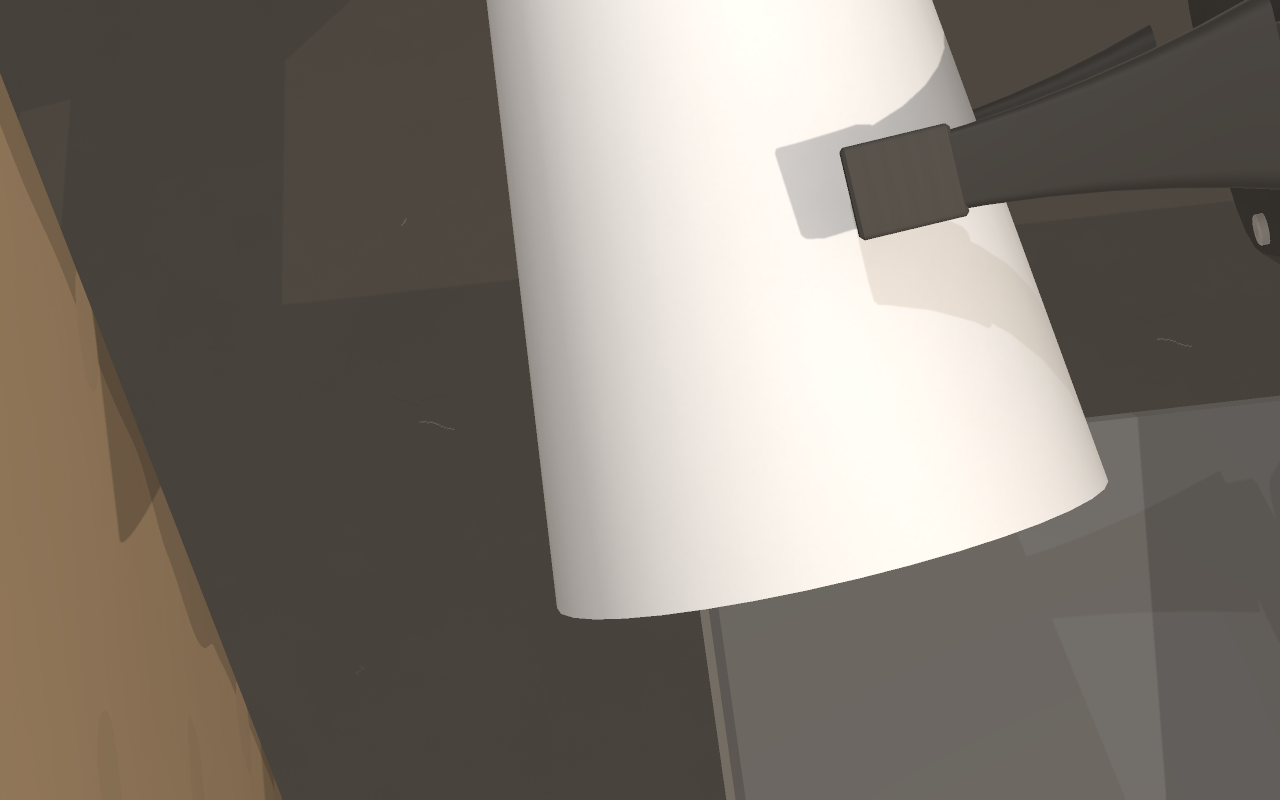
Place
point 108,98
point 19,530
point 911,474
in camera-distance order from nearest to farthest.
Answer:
point 911,474
point 19,530
point 108,98

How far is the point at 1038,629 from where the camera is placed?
63.8 centimetres

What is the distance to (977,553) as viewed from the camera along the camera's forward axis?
645 mm

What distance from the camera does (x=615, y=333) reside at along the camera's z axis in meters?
0.421

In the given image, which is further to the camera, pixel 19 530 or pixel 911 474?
pixel 19 530

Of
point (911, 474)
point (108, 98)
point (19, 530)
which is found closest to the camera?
point (911, 474)

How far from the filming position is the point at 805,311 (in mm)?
412

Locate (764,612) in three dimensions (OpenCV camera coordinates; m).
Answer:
(0.027, 0.046, 0.639)

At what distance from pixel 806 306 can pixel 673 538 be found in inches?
1.48

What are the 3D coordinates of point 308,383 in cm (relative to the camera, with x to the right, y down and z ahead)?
(-15.7, -0.8, 141.3)

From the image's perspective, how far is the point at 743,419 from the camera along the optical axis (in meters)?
0.413

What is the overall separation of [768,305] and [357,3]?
1107mm

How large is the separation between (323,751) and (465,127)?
0.322m

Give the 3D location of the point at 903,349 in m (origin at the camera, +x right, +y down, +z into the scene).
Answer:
(0.037, -0.007, 0.414)

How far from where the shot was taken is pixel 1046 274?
1.439 meters

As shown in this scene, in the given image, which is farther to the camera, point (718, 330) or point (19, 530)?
point (19, 530)

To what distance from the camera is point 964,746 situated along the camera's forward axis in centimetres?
62.8

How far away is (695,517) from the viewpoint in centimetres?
41.6

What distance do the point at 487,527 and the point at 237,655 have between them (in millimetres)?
129

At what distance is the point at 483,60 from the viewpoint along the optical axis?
1480 mm

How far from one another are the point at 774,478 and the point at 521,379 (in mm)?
1006
